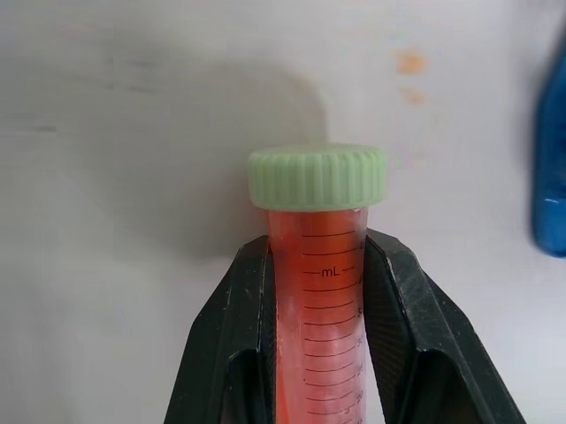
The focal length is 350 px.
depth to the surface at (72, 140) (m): 0.081
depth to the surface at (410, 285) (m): 0.069
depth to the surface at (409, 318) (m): 0.063
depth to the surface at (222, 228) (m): 0.097
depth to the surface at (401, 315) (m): 0.064
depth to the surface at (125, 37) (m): 0.080
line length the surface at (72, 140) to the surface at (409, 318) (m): 0.083
